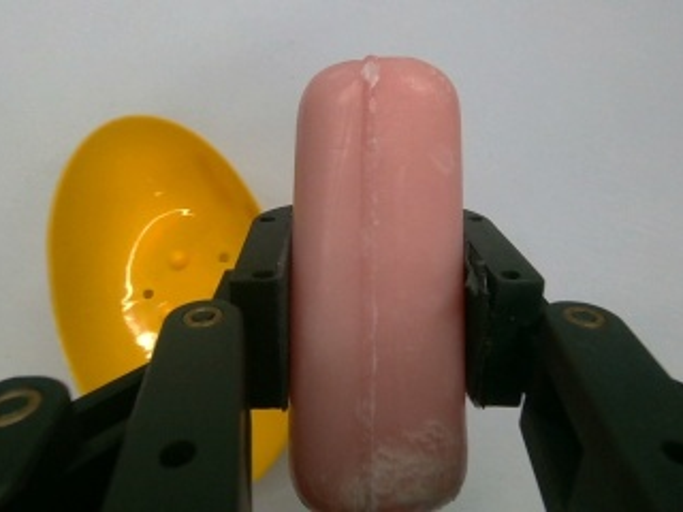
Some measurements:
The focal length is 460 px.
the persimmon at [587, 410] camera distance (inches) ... no persimmon in this image
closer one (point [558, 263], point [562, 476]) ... point [562, 476]
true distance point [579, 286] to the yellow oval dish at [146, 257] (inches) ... 7.4
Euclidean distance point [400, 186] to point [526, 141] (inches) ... 7.2
